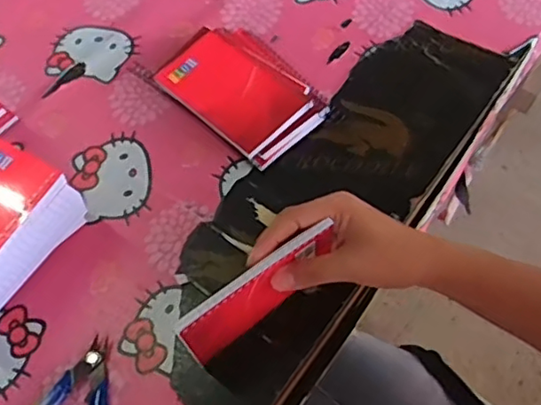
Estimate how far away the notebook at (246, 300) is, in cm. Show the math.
Edge pixels: (183, 345), (333, 228)
True size ≈ 14.1 cm
Size in pixels = √((333 − 183)² + (345 − 228)²) = 190 px
Focal length ≈ 600 px
Depth = focal length × true size / size in pixels = 600 × 14.1 / 190 = 44.5 cm
